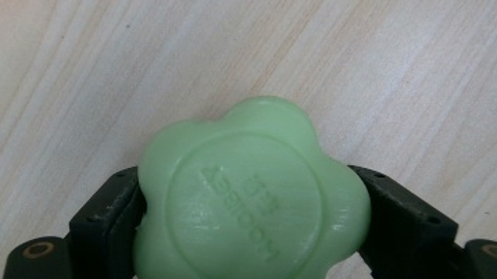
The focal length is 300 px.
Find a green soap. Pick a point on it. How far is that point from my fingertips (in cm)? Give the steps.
Where the fingertips would meet: at (246, 183), depth ≈ 11.2 cm
Green soap: at (254, 220), depth ≈ 7.0 cm
Ahead = object depth - fingertip depth = 7.0 - 11.2 = -4.2 cm
Right of the fingertips ≈ -0.2 cm
Down from the fingertips ≈ 0.6 cm
Distance = sqrt(ahead^2 + right^2 + down^2) = sqrt((-4.2)^2 + (-0.2)^2 + 0.6^2) = 4.2 cm
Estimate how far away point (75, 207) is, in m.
0.117
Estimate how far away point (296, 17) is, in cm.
11.2
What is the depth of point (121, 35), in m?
0.113
